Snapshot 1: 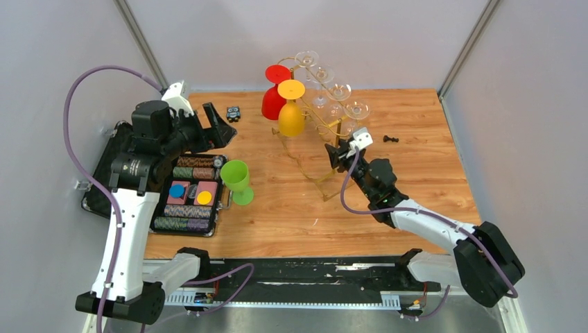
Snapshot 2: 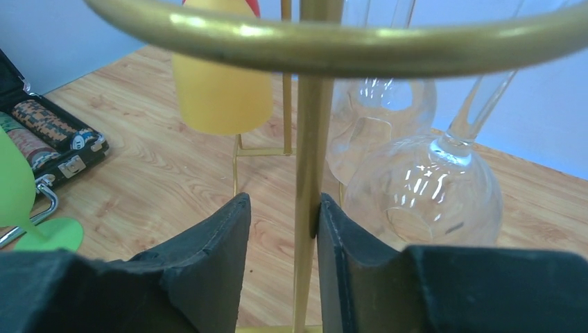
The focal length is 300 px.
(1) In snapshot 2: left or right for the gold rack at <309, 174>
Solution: right
